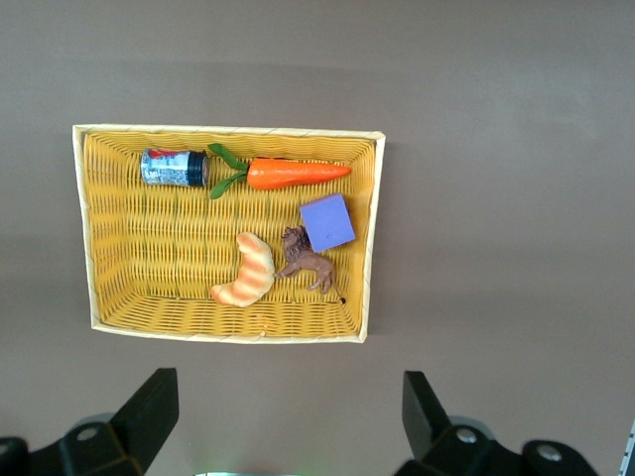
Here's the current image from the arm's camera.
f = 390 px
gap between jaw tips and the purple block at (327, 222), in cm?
Estimated at 35.5 cm.
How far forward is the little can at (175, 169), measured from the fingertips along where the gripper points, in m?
0.351 m more.
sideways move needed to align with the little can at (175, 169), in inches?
It's 6.9 in left.
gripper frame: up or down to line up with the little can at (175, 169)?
It's up in the gripper's frame.
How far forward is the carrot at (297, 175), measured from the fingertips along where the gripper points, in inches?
Roughly 14.8 in.
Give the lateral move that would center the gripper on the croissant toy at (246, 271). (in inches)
Roughly 3.5 in left.
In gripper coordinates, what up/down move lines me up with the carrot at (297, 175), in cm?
The gripper should go 10.5 cm up.
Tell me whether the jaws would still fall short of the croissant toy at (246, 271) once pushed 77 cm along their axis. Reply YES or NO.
NO.
